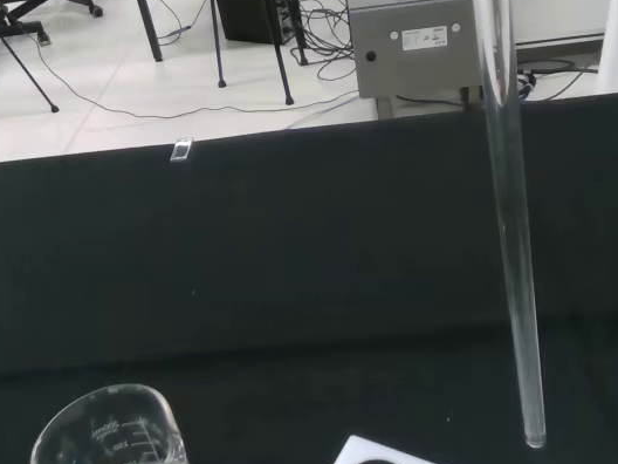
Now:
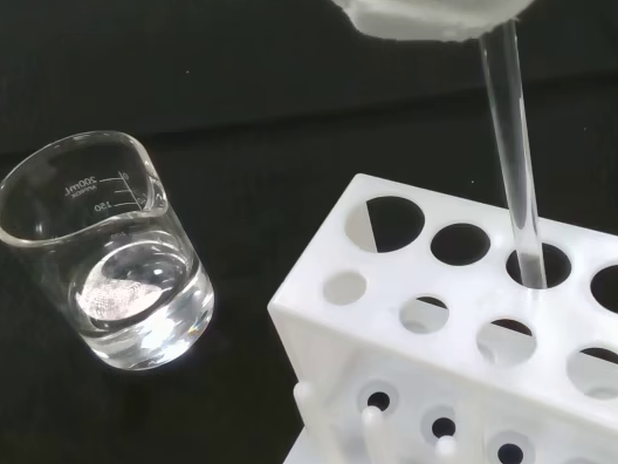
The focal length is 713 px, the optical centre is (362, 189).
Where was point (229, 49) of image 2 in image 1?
[231, 273]
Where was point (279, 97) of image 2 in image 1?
[274, 324]
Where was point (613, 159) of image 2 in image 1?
[568, 405]
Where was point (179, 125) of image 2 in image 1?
[183, 348]
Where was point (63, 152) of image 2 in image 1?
[96, 401]
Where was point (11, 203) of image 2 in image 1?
[48, 450]
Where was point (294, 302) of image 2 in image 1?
out of view
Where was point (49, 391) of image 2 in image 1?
out of view
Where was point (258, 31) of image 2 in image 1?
[257, 255]
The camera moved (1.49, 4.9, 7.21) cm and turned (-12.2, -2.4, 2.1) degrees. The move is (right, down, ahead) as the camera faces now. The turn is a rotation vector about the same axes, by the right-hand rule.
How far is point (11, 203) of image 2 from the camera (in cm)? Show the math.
Same point in image 1: (48, 450)
Lens distortion: small
Corrected for the turn = (48, 450) rotated by (12.2, 2.4, -2.1) degrees = (105, 295)
Disparity in x = 105 − 11 = 94 px
Pixels from centre = 105 − 362 = -257 px
Depth = (focal length × move right − pixels from centre × move ahead) ÷ disparity = (713 × 1.49 − (-257) × 7.21) ÷ 94 = (1062.37 − (-1852.97)) ÷ 94 = 2915.34 ÷ 94 = 31.0 cm
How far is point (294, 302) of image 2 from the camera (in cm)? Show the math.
Same point in image 1: out of view, so can't triangulate
Depth by eye ≈ 25.1 cm
